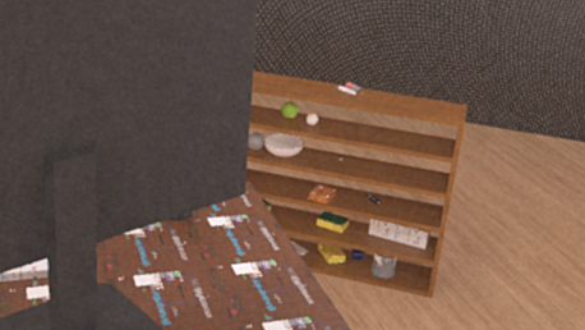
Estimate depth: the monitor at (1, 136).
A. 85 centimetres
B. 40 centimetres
A
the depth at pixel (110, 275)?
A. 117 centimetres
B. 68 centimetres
A
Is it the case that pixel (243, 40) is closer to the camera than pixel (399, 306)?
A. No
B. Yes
B
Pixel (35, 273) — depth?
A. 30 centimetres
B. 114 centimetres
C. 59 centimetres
B
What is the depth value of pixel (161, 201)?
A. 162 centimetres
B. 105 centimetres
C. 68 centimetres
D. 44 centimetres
B
